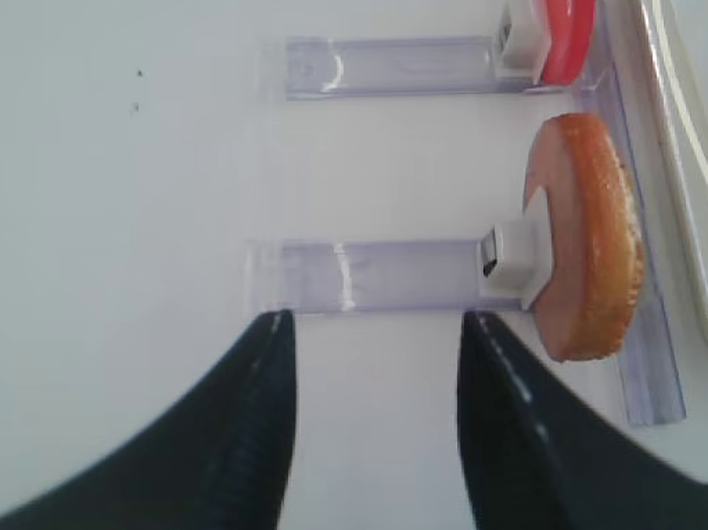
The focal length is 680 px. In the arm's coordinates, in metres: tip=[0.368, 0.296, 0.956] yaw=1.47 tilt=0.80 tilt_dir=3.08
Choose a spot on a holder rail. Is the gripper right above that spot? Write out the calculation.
Holder rail: pixel (372, 274)
Where the gripper would land: (391, 426)
Offset right in the picture ~ -0.008 m
Offset up in the picture ~ 0.066 m
Picture right, in the arm's axes = (cos(yaw), sin(yaw)) = (cos(1.47), sin(1.47)) = (0.101, 0.995)
Picture up, in the arm's axes = (-sin(yaw), cos(yaw)) = (-0.995, 0.101)
Move = offset right * picture right + offset up * picture up = -0.008 * (0.101, 0.995) + 0.066 * (-0.995, 0.101) = (-0.066, -0.001) m
New position = tip + move = (0.368, 0.296) + (-0.066, -0.001) = (0.302, 0.295) m
Distance to move = sqrt((-0.066)**2 + (-0.001)**2) = 0.066 m
Lined up (within 0.02 m)? 0.066 >= 0.02, so no
